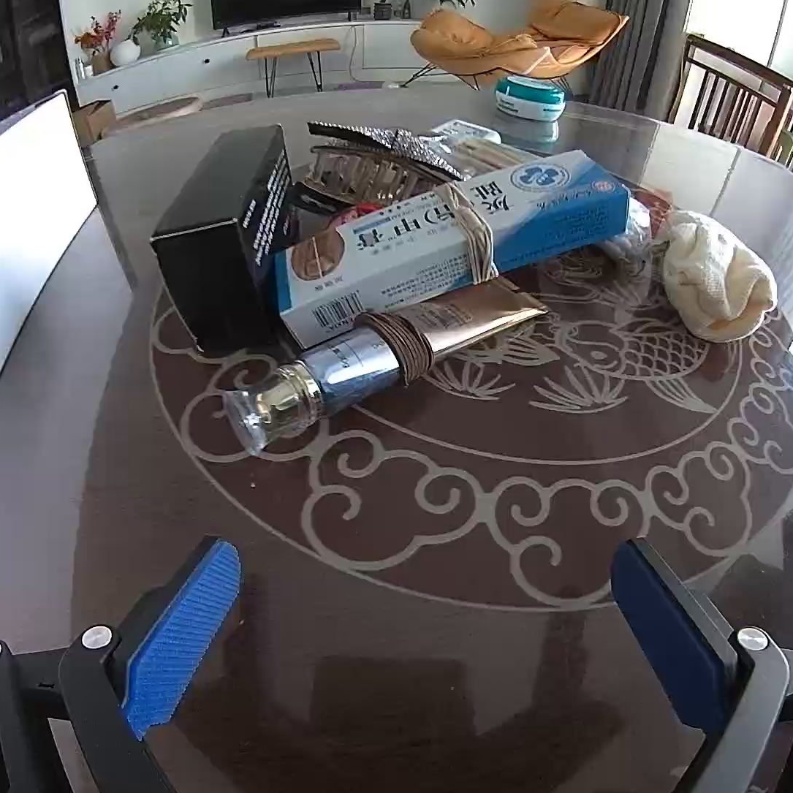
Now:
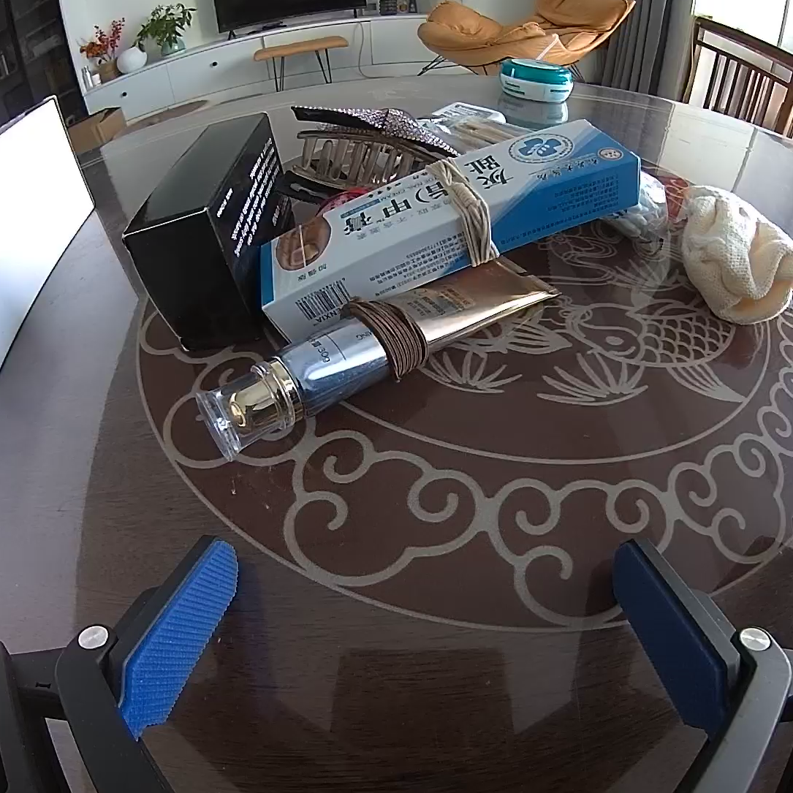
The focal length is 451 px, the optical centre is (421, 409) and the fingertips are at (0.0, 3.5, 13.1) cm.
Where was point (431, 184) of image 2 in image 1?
[439, 206]
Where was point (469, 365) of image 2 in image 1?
[468, 374]
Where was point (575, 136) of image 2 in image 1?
[572, 167]
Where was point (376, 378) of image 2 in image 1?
[387, 384]
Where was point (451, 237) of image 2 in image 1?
[457, 257]
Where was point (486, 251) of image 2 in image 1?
[487, 271]
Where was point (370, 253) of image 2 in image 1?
[383, 269]
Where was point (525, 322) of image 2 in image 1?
[518, 336]
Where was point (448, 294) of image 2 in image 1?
[451, 308]
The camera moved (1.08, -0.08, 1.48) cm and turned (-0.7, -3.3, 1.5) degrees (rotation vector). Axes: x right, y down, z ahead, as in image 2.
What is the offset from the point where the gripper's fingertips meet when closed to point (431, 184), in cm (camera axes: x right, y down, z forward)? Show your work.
Match in image 1: (439, 206)
Lens distortion: large, but it mostly cancels out here
Without the rotation = (439, 206) rotated by (0.7, 3.3, -1.5) degrees = (460, 198)
Disparity in x = 460 - 431 = 29 px
Pixels from centre = 460 - 421 = 39 px
Depth = (focal length * move right - pixels from centre * move ahead) / disparity = (451 * 1.08 - 39 * 1.48) / 29 = (487.08 - 57.72) / 29 = 429.36 / 29 = 14.8 cm
Right of the camera ≈ 0.4 cm
Down from the camera ≈ -8.1 cm
From the fingertips = (right, down, depth) - fingertips = (0.4, -8.1, 14.8) - (0.0, 3.5, 13.1) = (0.4, -11.6, 1.7) cm
If I closed now, would that point be between the fingertips? no
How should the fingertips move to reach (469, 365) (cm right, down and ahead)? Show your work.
Match in image 1: (468, 374)
Lens distortion: small
Without the rotation = (468, 374) rotated by (0.7, 3.3, -1.5) degrees = (493, 367)
Disparity in x = 493 - 469 = 24 px
Pixels from centre = 493 - 421 = 72 px
Depth = (focal length * move right - pixels from centre * move ahead) / disparity = (451 * 1.08 - 72 * 1.48) / 24 = (487.08 - 106.56) / 24 = 380.52 / 24 = 15.9 cm
Right of the camera = (x - centre x) * depth / focal length = (469 - 421) * 15.9 / 451 = 1.7 cm
Down from the camera = (y - centre y) * depth / focal length = (365 - 409) * 15.9 / 451 = -1.6 cm
From the fingertips = (right, down, depth) - fingertips = (1.7, -1.6, 15.9) - (0.0, 3.5, 13.1) = (1.7, -5.1, 2.8) cm
If I closed now, would that point be between the fingertips? no
